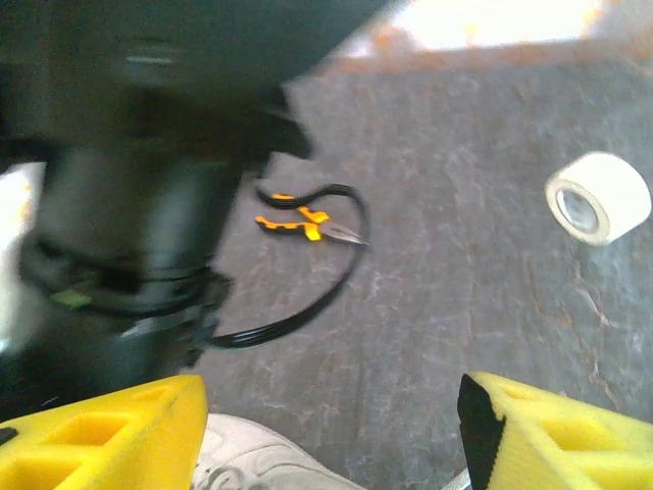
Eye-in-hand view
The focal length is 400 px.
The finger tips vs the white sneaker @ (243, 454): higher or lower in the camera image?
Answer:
higher
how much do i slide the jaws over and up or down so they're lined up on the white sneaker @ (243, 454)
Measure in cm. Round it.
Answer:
left by 6 centimeters, down by 19 centimeters
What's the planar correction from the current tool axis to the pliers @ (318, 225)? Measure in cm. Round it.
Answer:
left by 1 centimeter, down by 11 centimeters
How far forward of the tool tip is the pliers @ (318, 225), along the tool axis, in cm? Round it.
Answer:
36 centimeters
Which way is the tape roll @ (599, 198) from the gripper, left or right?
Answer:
right
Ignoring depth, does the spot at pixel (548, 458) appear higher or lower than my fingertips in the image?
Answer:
lower
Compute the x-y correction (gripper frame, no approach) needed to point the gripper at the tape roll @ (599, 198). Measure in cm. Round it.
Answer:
right by 21 centimeters, down by 3 centimeters
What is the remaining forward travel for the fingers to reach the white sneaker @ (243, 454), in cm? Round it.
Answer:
13 centimeters
